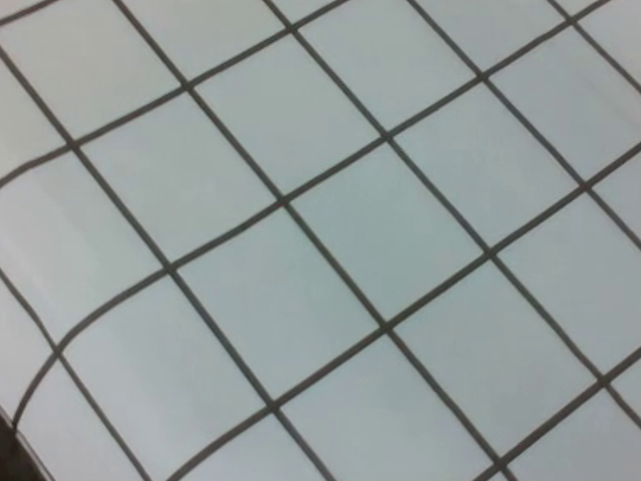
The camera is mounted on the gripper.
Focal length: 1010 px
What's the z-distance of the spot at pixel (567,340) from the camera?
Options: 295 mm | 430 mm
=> 295 mm
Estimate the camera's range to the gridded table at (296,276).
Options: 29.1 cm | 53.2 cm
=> 29.1 cm
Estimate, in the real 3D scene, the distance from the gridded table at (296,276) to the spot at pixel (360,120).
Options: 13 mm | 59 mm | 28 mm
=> 59 mm
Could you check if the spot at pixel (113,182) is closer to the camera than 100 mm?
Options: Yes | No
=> No
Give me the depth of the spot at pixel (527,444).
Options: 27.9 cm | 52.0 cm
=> 27.9 cm
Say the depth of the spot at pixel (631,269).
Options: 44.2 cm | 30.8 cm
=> 30.8 cm
